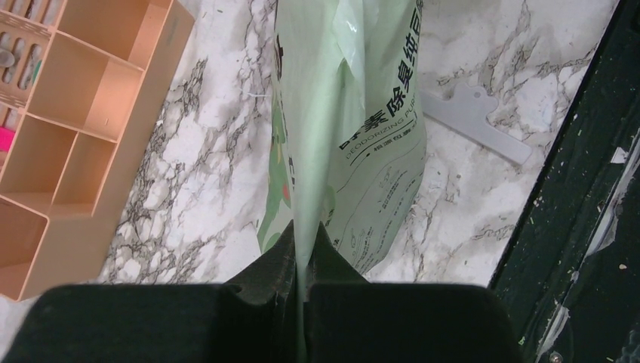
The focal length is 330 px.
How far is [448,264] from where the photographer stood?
33.2cm

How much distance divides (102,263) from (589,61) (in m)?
0.57

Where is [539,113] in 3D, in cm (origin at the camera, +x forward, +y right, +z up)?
(32.4, 21.7, 7.3)

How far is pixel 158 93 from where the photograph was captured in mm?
363

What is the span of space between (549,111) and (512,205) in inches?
3.96

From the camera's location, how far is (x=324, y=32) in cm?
9.8

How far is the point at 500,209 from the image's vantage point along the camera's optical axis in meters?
0.33

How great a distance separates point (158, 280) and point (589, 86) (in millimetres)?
500

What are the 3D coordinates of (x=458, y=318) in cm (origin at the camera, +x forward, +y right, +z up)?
(3.2, 1.3, -1.3)

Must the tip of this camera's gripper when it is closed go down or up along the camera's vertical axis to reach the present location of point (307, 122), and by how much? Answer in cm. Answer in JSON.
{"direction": "up", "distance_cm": 3.9}

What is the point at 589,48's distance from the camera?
1.050 ft

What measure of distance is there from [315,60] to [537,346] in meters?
0.36

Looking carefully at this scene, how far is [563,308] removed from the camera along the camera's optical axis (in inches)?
12.38

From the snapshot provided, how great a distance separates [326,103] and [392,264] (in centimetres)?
26.9

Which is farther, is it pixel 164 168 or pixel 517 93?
pixel 164 168

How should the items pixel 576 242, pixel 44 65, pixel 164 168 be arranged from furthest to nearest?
pixel 164 168 → pixel 576 242 → pixel 44 65

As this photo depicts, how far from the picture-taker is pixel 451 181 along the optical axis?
0.33 m

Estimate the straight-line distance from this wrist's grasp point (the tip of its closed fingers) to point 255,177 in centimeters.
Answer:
22.3

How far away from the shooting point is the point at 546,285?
0.32 m

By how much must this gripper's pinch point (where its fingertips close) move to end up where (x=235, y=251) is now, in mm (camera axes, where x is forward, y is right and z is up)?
(211, -89, -54)

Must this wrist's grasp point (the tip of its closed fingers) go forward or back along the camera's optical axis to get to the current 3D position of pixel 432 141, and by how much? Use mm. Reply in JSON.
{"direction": "forward", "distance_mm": 188}

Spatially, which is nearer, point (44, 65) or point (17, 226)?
point (44, 65)

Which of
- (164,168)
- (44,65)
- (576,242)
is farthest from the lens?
(164,168)

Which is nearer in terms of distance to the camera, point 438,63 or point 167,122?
point 438,63

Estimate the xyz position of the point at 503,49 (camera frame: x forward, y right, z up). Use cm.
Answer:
(33.0, 18.5, 13.9)

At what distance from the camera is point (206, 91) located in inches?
14.56

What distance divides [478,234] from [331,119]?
281 mm
